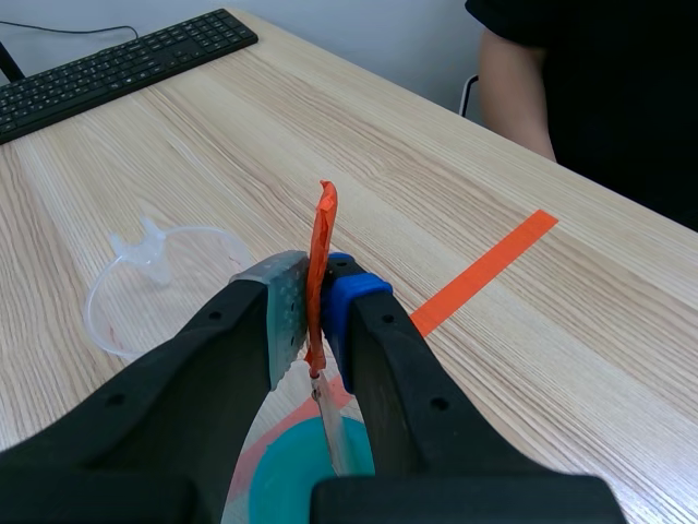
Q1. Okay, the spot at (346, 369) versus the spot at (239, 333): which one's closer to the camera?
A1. The spot at (239, 333).

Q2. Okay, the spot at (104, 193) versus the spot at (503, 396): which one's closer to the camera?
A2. The spot at (503, 396).

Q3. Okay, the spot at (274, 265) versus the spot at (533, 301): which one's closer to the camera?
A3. The spot at (274, 265).

